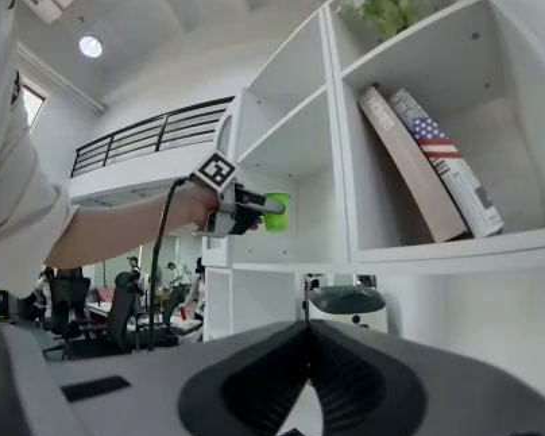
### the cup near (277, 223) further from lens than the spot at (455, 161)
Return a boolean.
true

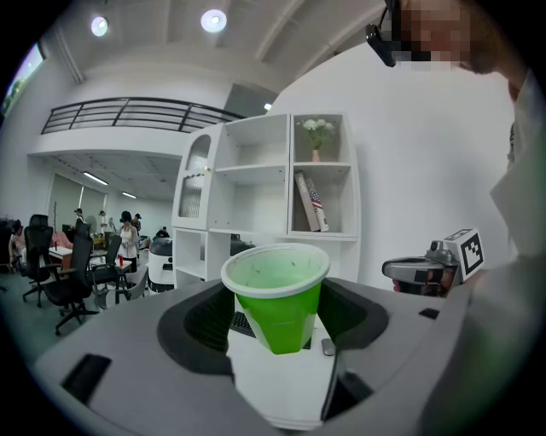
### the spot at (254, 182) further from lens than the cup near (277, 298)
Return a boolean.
true

